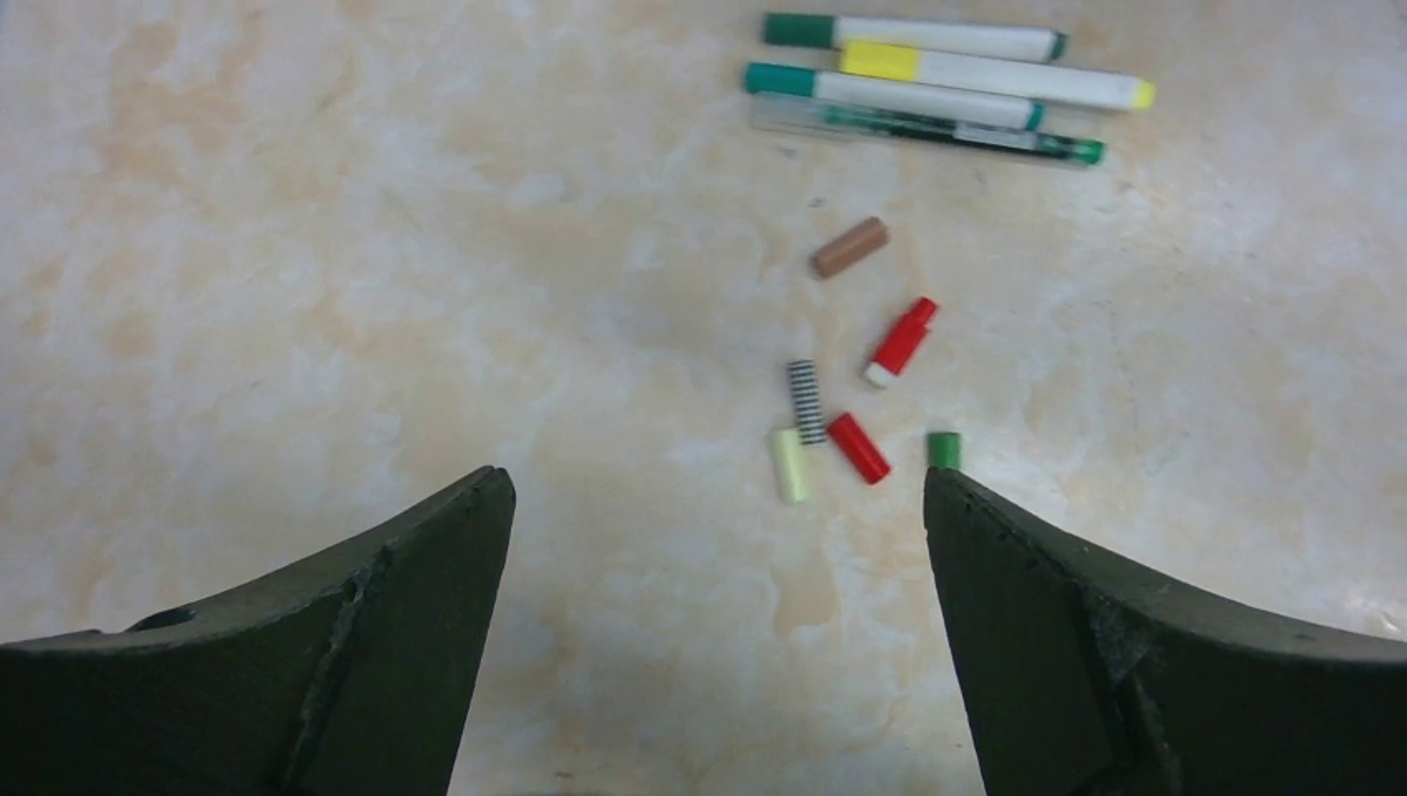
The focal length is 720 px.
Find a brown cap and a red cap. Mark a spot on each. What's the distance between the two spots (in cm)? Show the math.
Brown cap: pixel (861, 241), depth ≈ 29.4 cm
Red cap: pixel (851, 440), depth ≈ 29.7 cm
Gap in the image plane ≈ 8.2 cm
Depth gap = 29.7 - 29.4 = 0.3 cm
Distance = sqrt(gap in the image plane^2 + depth gap^2) = sqrt(8.2^2 + 0.3^2) = 8.2 cm
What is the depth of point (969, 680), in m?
0.122
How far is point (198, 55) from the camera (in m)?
0.337
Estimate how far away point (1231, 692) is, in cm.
6.1
